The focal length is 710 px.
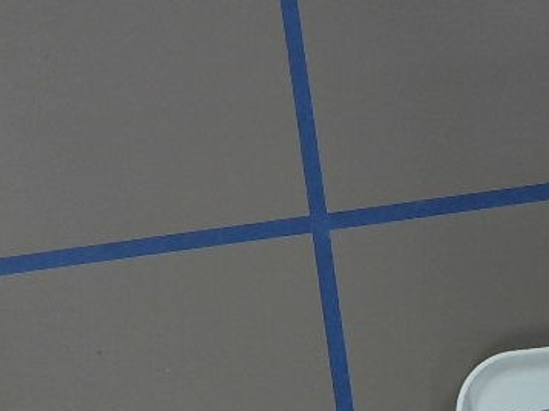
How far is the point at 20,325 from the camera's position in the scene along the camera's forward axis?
1.366 feet

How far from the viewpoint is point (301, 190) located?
41.5cm

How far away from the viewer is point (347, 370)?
396 millimetres

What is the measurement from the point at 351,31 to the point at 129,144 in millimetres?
145

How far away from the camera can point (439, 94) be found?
417 millimetres

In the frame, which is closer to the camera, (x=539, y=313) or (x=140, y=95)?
(x=539, y=313)

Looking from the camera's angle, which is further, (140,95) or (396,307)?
(140,95)

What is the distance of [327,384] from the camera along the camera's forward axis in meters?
0.396

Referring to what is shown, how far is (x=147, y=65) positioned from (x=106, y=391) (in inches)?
7.47

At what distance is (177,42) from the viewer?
0.435m

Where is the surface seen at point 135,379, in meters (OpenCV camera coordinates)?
(-0.079, 0.099, 0.406)

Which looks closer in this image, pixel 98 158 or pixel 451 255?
pixel 451 255

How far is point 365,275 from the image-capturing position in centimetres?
40.4

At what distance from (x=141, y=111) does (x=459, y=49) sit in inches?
7.41

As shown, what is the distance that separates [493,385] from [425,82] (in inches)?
7.06

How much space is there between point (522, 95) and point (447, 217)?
0.084 meters

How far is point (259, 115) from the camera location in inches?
16.68

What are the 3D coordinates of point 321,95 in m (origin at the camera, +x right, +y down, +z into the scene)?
(0.028, -0.064, 0.422)

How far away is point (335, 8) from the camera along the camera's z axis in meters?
0.430

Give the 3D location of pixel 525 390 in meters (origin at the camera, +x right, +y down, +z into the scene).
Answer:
(0.141, 0.103, 0.383)

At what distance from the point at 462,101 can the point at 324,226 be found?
0.108 m
